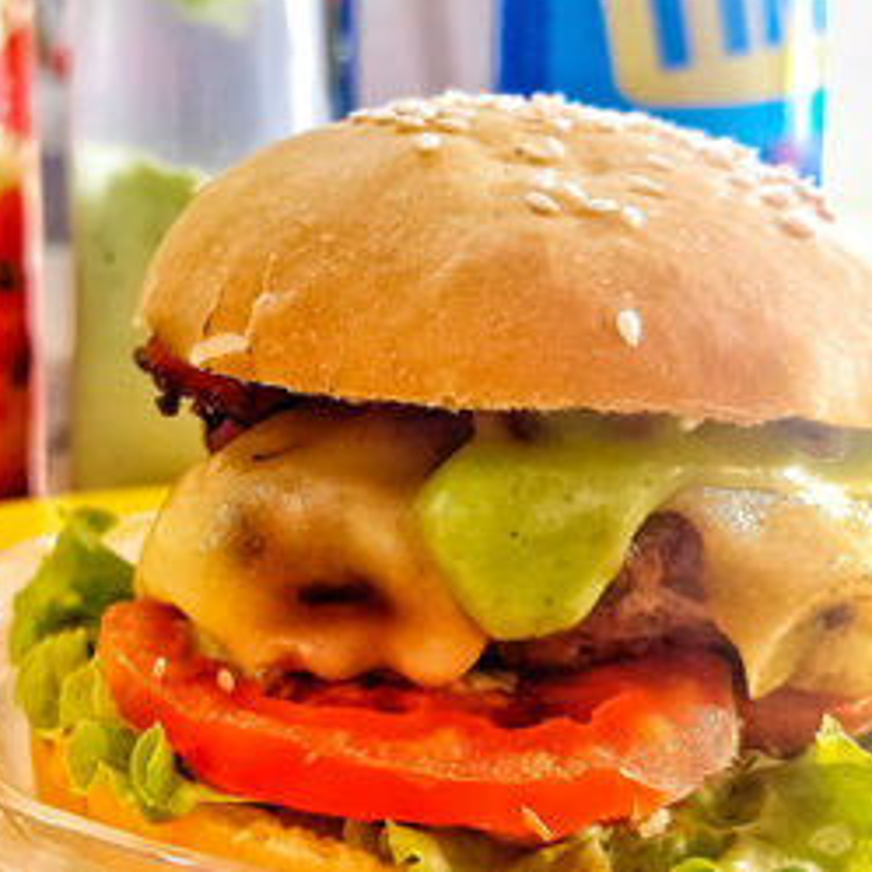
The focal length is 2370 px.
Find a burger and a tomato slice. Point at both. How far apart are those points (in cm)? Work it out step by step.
Burger: at (523, 523), depth ≈ 28.5 cm
Tomato slice: at (428, 737), depth ≈ 28.2 cm
Offset in the image plane ≈ 2.8 cm
Depth offset = 28.5 - 28.2 = 0.3 cm
Total distance = sqrt(offset in the image plane^2 + depth offset^2) = sqrt(2.8^2 + 0.3^2) = 2.8 cm
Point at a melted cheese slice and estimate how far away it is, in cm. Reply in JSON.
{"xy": [316, 548], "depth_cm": 29.7}
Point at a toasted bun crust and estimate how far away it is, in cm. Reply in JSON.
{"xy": [541, 271], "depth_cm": 29.0}
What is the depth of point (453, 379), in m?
0.284
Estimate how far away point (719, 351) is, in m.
0.287
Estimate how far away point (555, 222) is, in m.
0.296
